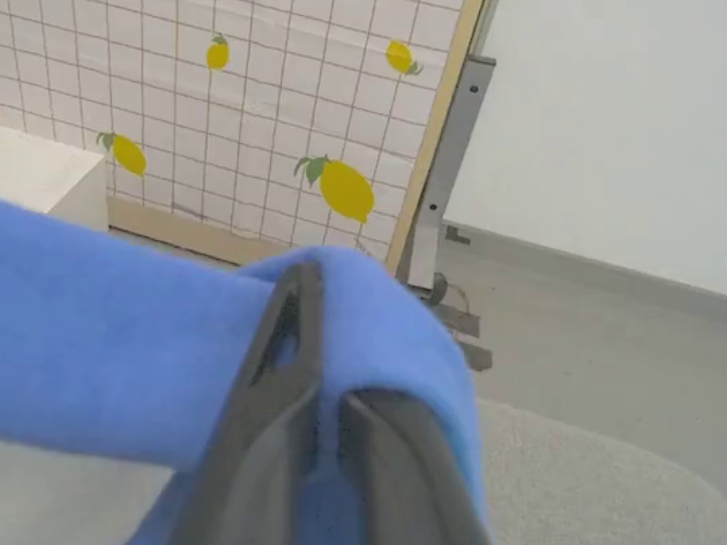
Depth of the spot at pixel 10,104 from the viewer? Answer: ~0.961m
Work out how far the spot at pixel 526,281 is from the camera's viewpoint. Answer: ~1.210m
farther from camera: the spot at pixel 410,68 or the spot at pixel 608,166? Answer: The spot at pixel 608,166
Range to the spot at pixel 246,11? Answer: ~0.804m
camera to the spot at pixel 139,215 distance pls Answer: ~1.056m
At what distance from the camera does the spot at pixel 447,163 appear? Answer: ~1.074m
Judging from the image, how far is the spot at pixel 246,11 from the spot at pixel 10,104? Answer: ~0.433m
